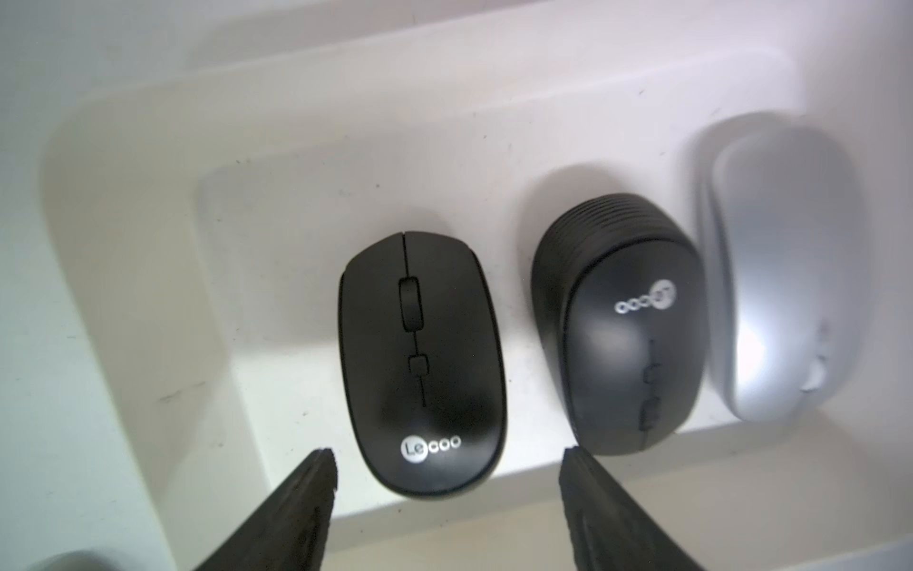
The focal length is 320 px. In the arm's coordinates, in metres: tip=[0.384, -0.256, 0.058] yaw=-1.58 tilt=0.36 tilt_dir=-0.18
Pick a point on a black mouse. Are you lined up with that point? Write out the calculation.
Black mouse: at (420, 365)
Where the gripper would land: (449, 428)
Error right in the image ≈ -0.010 m
Error up in the image ≈ 0.021 m
Image right, in the arm's axes = (cos(yaw), sin(yaw)) = (cos(-1.58), sin(-1.58)) = (-0.009, -1.000)
Image up, in the arm's axes = (-sin(yaw), cos(yaw)) = (1.000, -0.009)
Move = error right * image right + error up * image up = -0.010 * (-0.009, -1.000) + 0.021 * (1.000, -0.009) = (0.021, 0.010) m
Target = tip + move = (0.384, -0.256) + (0.021, 0.010) = (0.405, -0.246) m
Distance to move = sqrt(0.021^2 + 0.010^2) = 0.023 m
Lined up (within 0.02 m)? 0.023 >= 0.02, so no
